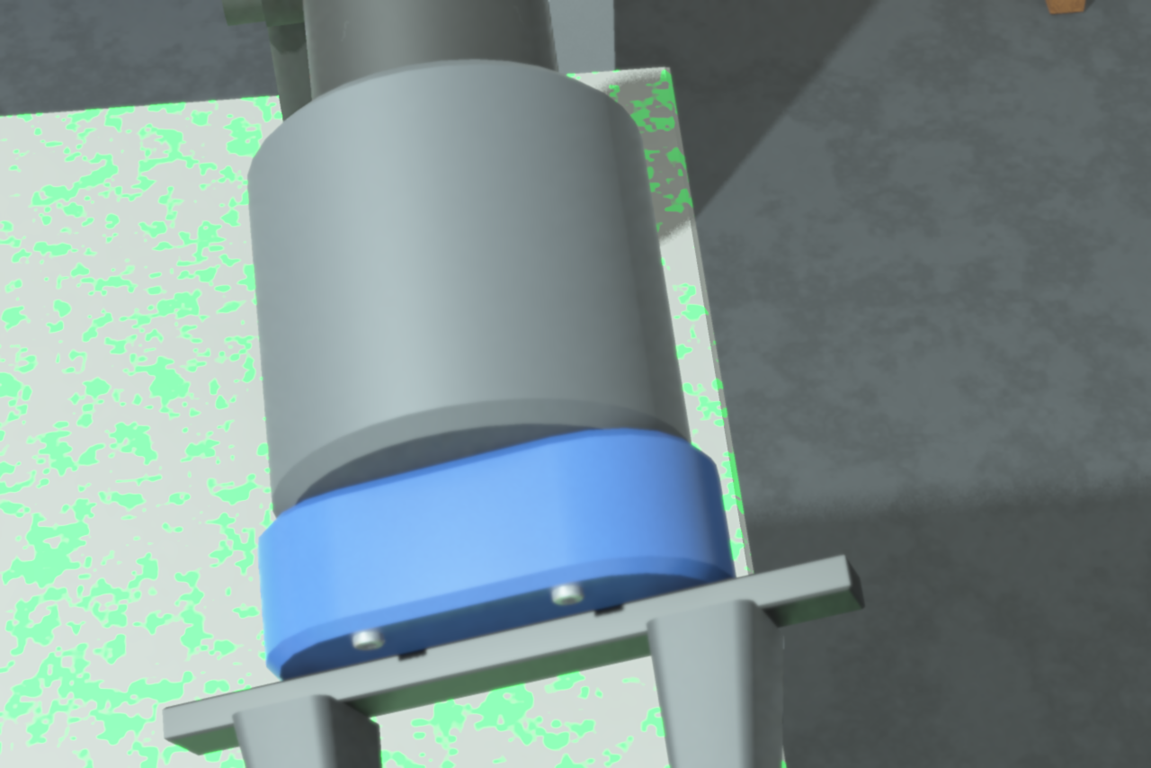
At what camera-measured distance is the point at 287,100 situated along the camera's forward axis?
63.0 cm

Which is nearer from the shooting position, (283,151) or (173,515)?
(283,151)

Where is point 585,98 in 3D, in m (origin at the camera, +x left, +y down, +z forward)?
(-0.002, -0.049, 0.389)

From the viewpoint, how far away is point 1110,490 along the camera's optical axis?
1723mm

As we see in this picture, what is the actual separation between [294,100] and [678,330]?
0.532 ft

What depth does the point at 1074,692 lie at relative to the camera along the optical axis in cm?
160.1

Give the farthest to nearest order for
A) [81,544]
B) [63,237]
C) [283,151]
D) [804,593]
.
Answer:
1. [63,237]
2. [81,544]
3. [283,151]
4. [804,593]

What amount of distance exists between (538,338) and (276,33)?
0.909ft

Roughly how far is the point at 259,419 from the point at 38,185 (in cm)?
14.0

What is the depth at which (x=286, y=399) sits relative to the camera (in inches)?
14.71

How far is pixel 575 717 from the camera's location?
2.065ft

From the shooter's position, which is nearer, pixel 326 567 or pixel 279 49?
pixel 326 567

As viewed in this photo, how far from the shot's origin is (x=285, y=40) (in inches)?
24.00

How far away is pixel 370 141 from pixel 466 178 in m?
0.018

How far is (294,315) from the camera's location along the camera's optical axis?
1.233 ft

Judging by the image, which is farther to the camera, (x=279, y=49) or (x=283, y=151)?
(x=279, y=49)

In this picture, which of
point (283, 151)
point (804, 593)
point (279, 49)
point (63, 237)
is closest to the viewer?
point (804, 593)

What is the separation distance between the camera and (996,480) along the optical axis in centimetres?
173.3

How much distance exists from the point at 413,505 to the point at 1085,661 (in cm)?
132.6

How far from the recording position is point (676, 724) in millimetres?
350

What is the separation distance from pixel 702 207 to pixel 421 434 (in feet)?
5.254

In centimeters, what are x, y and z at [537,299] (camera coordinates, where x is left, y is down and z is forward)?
(0.6, -1.4, 36.4)

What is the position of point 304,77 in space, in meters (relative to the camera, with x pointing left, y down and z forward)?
(0.074, -0.083, 0.616)
